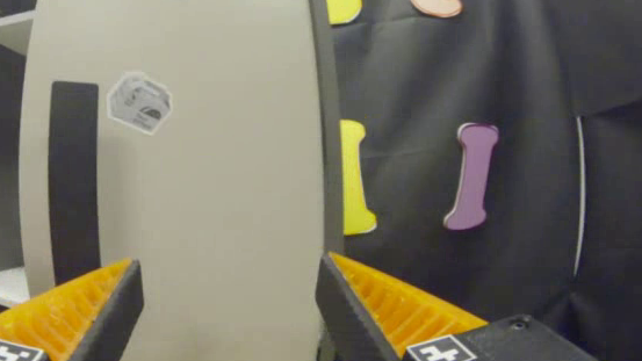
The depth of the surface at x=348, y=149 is 84.1 centimeters.
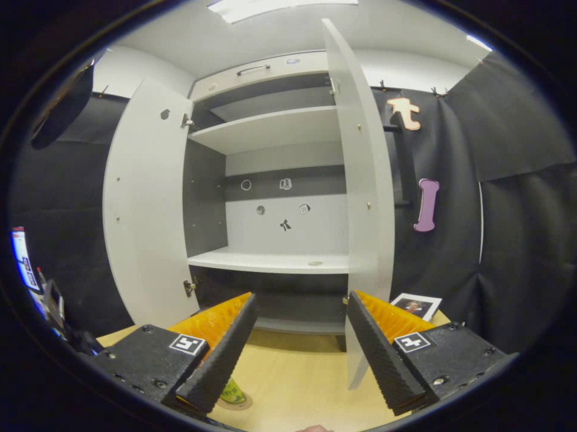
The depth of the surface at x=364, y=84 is 14.4 centimeters.
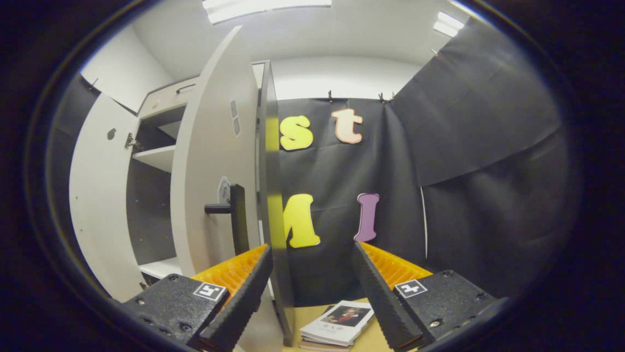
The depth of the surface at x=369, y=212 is 83.2 centimeters.
